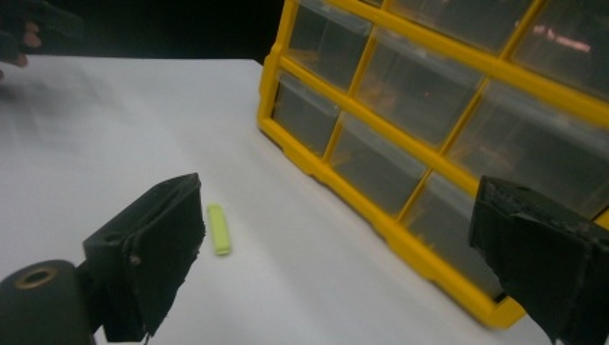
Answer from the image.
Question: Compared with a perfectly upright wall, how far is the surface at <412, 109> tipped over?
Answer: 1°.

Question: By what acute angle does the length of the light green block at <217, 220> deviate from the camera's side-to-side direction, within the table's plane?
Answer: 69°.

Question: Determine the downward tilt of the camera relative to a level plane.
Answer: 35°.

